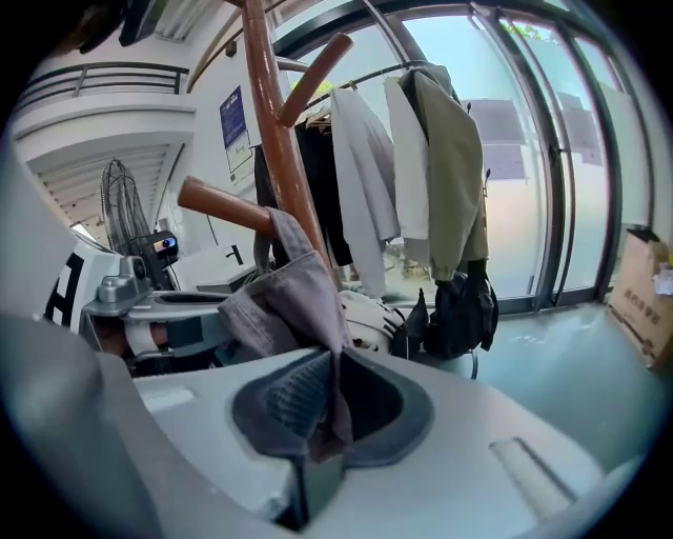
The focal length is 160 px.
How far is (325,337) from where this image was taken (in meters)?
0.101

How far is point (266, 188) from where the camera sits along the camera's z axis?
1.843ft

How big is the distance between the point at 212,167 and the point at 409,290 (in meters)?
2.006

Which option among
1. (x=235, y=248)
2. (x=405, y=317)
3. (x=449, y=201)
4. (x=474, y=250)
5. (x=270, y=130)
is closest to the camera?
(x=270, y=130)

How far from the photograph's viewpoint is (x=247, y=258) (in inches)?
46.31

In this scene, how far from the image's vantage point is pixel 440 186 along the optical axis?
12.27 inches

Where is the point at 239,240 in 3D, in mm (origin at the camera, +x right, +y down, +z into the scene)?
(-796, -237, 1156)

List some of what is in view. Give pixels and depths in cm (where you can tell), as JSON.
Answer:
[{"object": "pole", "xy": [277, 138], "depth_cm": 10.6}, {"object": "grey bag", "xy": [299, 299]}, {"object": "short peg", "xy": [225, 207], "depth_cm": 7.9}]

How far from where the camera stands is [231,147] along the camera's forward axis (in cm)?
82.0

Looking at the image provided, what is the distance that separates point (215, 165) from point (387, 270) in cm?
176.0

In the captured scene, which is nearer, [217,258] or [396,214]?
[396,214]

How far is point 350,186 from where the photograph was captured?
0.444 meters

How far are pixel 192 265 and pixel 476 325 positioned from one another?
196.2 cm

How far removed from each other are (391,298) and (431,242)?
1.018 meters

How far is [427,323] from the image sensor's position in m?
0.755

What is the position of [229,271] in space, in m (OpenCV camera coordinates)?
(-0.778, 0.009, 1.018)

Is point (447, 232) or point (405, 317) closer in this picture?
point (447, 232)

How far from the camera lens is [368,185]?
429 mm
